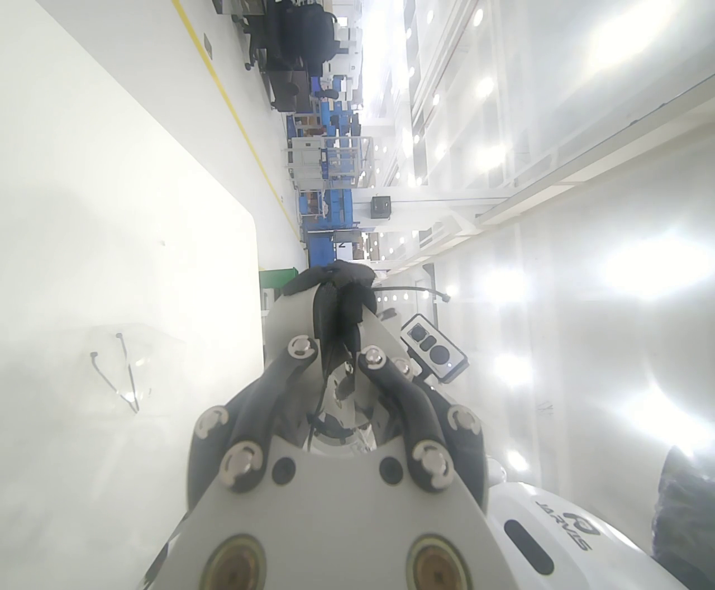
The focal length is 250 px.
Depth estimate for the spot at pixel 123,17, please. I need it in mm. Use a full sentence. Seen from the camera, the spot at pixel 123,17 lies at a depth of 1150 mm.
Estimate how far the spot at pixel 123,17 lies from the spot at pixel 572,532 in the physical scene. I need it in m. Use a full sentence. Measured point to point, the spot at pixel 572,532 and the spot at pixel 123,17 are 2.21 m apart.
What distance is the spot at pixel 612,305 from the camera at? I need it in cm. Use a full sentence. The estimated depth of the spot at pixel 612,305 from the camera is 333 cm.
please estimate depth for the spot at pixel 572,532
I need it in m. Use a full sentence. In this image, the depth of the spot at pixel 572,532 is roughly 0.31 m.
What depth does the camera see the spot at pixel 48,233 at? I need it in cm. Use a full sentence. The camera sees the spot at pixel 48,233 at a depth of 22 cm.
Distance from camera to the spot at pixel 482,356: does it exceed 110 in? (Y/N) Y
